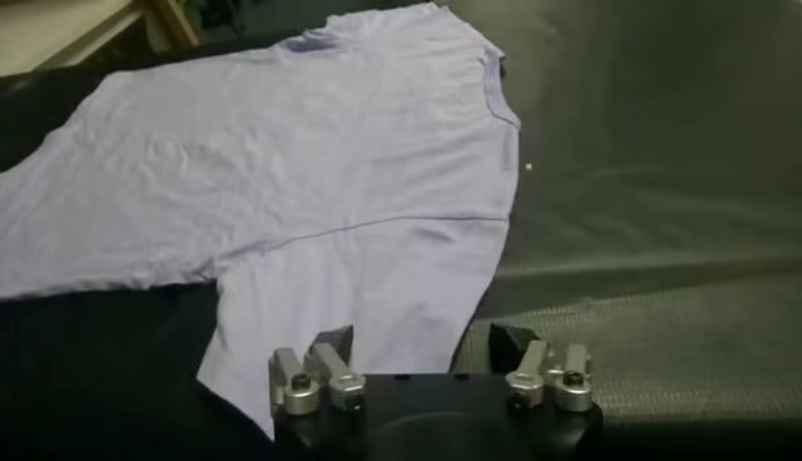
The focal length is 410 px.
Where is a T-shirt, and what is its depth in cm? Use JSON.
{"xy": [327, 163], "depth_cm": 37.7}
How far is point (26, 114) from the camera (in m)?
0.591
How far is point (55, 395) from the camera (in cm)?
26.6
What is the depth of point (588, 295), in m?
0.245
